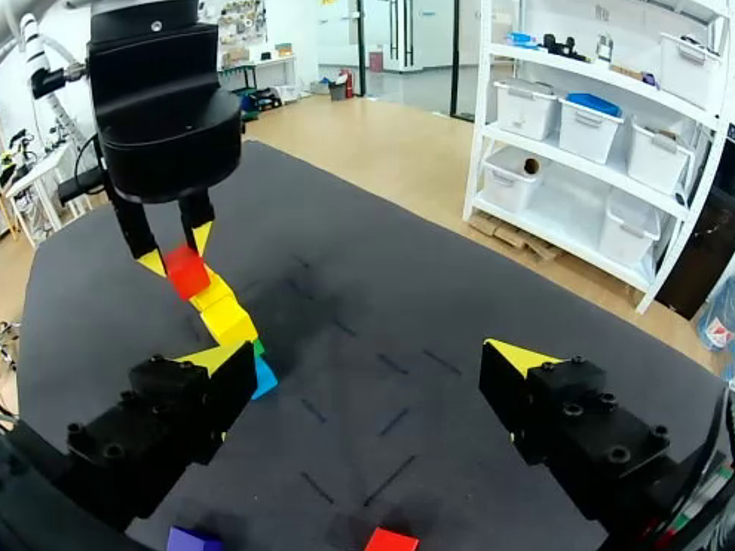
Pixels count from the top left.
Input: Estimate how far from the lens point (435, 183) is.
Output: 2059 mm
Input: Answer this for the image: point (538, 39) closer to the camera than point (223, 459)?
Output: no
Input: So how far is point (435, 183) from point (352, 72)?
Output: 2822 mm
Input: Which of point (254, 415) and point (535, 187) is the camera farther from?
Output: point (535, 187)
